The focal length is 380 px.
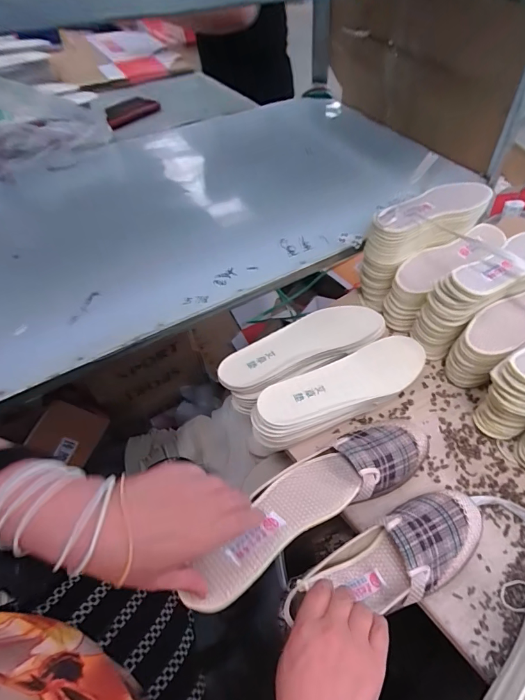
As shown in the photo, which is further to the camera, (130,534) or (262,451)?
(262,451)

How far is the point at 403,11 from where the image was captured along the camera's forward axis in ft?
2.37

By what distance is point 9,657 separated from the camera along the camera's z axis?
219mm

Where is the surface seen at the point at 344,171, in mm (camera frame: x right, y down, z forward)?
(240, -476, 1126)

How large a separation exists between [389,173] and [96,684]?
3.802 ft

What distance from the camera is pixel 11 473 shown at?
261 mm

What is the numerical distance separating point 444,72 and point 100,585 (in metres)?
1.01

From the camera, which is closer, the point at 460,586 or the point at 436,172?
the point at 460,586

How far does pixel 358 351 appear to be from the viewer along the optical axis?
526 mm

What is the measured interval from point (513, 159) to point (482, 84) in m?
1.27

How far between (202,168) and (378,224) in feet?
2.35

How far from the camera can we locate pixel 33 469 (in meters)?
0.27

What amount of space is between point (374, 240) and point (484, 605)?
19.55 inches

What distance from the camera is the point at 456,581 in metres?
0.36

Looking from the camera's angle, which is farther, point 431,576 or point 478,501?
point 478,501

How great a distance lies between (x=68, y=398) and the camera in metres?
1.11

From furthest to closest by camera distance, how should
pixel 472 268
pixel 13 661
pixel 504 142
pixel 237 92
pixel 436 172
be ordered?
pixel 237 92 → pixel 436 172 → pixel 504 142 → pixel 472 268 → pixel 13 661

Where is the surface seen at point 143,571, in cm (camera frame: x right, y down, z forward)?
(-8.0, 15.4, 25.3)

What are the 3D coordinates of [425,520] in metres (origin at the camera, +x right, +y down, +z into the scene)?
(0.170, 0.179, 0.357)

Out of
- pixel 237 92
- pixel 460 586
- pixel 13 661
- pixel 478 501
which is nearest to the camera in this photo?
pixel 13 661

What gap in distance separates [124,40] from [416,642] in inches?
77.23

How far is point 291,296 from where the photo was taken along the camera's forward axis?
4.438ft

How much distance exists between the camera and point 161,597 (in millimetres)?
448
